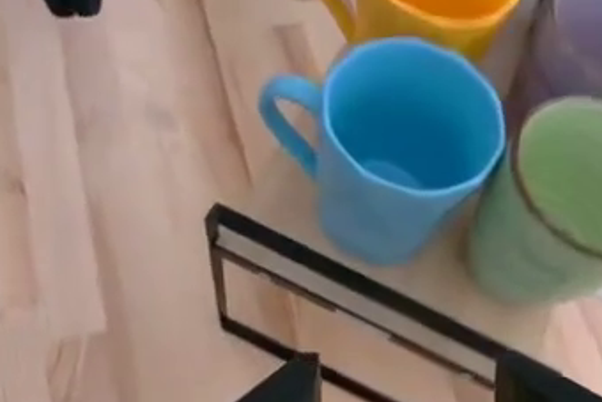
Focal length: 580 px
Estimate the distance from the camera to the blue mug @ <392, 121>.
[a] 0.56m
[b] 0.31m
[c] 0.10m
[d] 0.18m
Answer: [b]
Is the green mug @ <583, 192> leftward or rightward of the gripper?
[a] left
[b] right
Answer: [b]
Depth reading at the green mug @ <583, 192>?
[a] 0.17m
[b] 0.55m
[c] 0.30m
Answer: [c]
